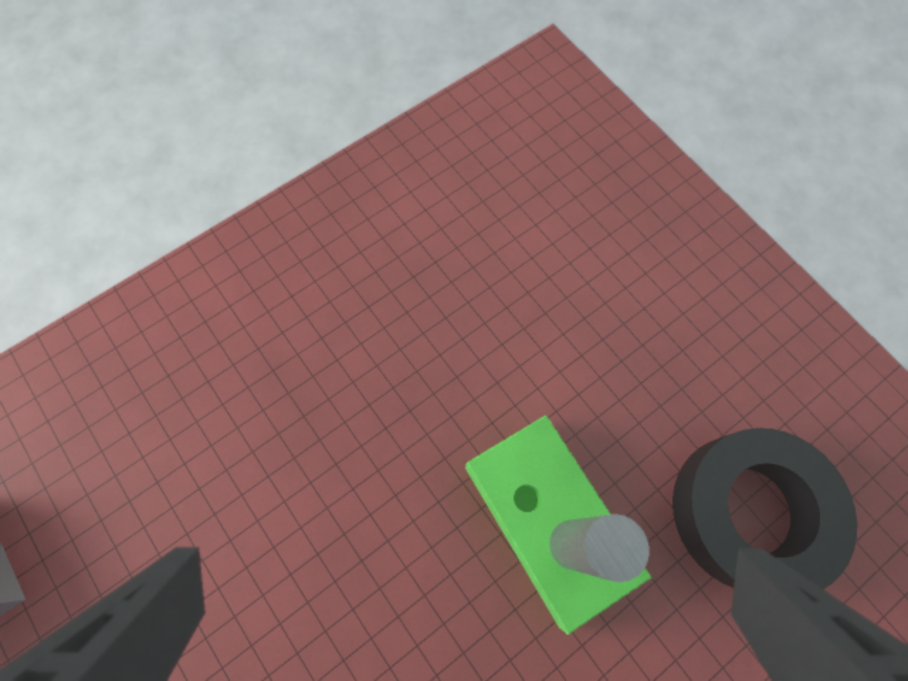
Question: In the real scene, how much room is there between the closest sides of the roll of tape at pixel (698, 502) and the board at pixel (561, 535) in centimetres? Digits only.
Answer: 2.1

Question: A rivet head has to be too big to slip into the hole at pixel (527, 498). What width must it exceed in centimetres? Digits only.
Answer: 1.0

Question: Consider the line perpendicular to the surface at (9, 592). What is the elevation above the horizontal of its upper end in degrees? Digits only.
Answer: 0

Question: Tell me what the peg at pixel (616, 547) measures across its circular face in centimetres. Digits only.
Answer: 1.6

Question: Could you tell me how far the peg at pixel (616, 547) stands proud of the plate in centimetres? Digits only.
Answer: 5.5

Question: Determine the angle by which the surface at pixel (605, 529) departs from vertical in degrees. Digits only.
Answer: 90

